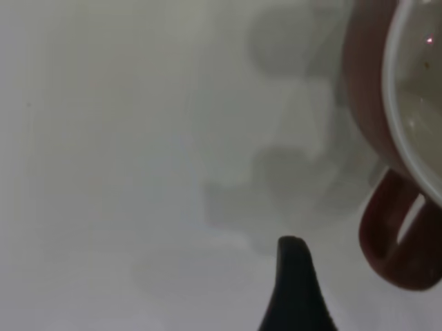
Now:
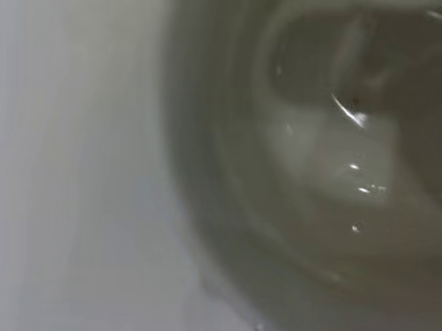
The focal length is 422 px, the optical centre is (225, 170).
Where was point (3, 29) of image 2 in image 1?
out of view
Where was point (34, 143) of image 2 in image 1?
out of view
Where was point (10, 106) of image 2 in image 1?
out of view
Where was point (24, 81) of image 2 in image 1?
out of view
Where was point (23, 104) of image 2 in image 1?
out of view
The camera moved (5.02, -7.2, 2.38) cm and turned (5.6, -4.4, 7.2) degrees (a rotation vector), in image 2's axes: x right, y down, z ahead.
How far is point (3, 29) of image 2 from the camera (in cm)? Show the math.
Match in image 1: out of view, so can't triangulate
Estimated depth ≈ 18.4 cm
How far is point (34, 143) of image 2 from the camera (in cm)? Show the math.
Match in image 1: out of view, so can't triangulate
Estimated depth ≈ 19.4 cm
